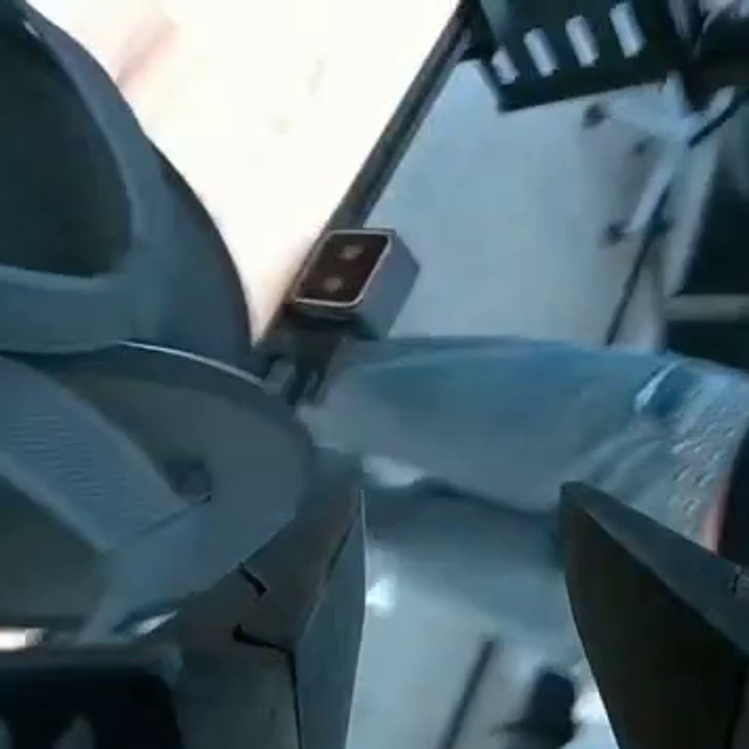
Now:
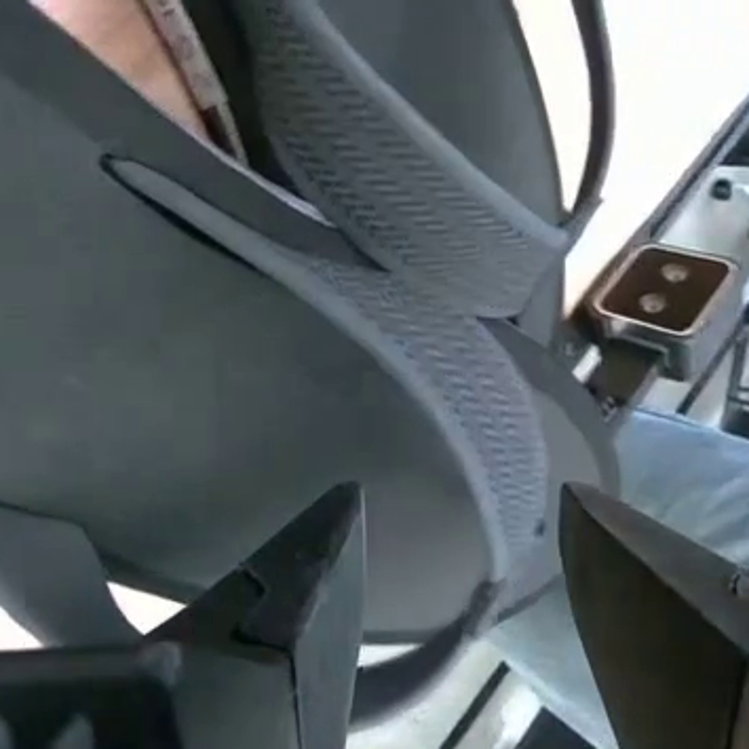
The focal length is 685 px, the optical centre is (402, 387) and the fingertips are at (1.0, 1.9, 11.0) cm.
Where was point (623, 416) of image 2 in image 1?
[329, 384]
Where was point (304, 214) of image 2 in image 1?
out of view
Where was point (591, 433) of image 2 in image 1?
[269, 410]
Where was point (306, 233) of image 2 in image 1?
out of view
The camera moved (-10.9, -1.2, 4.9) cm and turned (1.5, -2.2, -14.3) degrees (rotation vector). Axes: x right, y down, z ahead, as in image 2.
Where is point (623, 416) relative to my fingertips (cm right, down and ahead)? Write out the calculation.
Match in image 1: (329, 384)
Lens distortion: small
Without the rotation = (329, 384) rotated by (-1.5, 2.2, 14.3) degrees = (356, 387)
Shift in x = 356 - 623 = -267 px
Pixels from centre = 356 - 402 = -46 px
Depth = (focal length * move right - pixels from centre * move ahead) / shift = (685 * (-10.9) - (-46) * 4.9) / (-267) = (-7466.5 - (-225.4)) / (-267) = -7241.1 / (-267) = 27.1 cm
Right of the camera = (x - centre x) * depth / focal length = (623 - 402) * 27.1 / 685 = 8.7 cm
Down from the camera = (y - centre y) * depth / focal length = (416 - 387) * 27.1 / 685 = 1.1 cm
Offset = (right, down, depth) - fingertips = (8.7, 1.1, 27.1) - (1.0, 1.9, 11.0) = (7.7, -0.8, 16.1) cm
Would closing now pinch that exact spot? no
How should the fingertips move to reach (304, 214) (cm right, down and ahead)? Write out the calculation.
Match in image 1: out of view, so can't triangulate
Depth by eye ~ 14.1 cm
Right of the camera = (x - centre x) * depth / focal length = (304 - 402) * 14.1 / 685 = -2.0 cm
Down from the camera = (y - centre y) * depth / focal length = (214 - 387) * 14.1 / 685 = -3.6 cm
Offset = (right, down, depth) - fingertips = (-2.0, -3.6, 14.1) - (1.0, 1.9, 11.0) = (-3.0, -5.5, 3.1) cm
Would closing now pinch that exact spot? no
